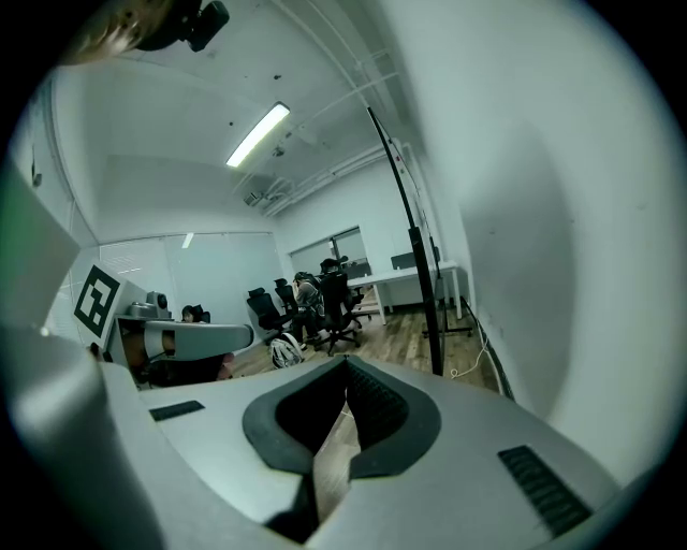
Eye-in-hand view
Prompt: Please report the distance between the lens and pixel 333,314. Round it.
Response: 2.1 m.

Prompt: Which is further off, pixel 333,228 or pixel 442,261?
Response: Pixel 333,228.

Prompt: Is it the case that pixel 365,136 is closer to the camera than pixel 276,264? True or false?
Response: True.

